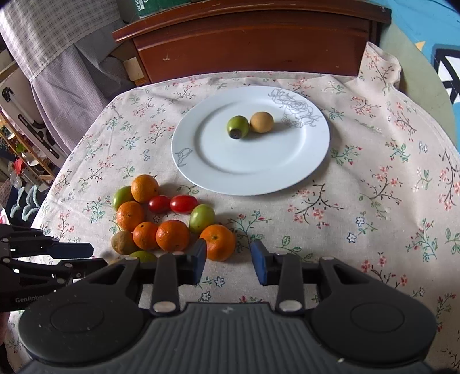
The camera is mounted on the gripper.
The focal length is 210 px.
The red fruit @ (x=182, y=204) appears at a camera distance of 22 cm.
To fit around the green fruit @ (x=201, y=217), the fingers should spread 3 cm.
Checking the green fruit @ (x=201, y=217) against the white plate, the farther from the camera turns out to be the white plate.
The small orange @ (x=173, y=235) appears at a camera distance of 19 cm.
